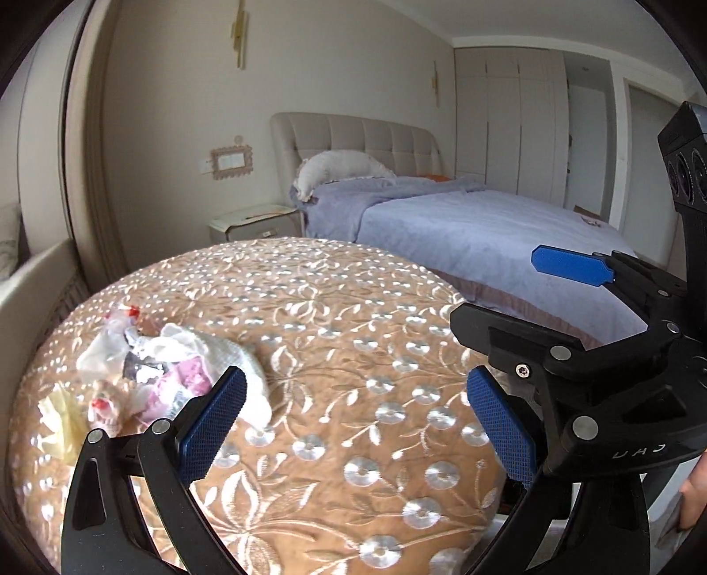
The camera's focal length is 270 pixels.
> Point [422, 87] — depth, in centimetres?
Somewhere near 222.7 centimetres.
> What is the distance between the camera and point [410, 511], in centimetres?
13.6 centimetres.
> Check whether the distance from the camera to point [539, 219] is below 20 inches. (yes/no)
No.
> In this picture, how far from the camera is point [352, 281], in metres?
0.436 metres or so.
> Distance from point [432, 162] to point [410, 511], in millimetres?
They're about 2975 millimetres apart.
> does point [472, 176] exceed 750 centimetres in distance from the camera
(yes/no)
No.
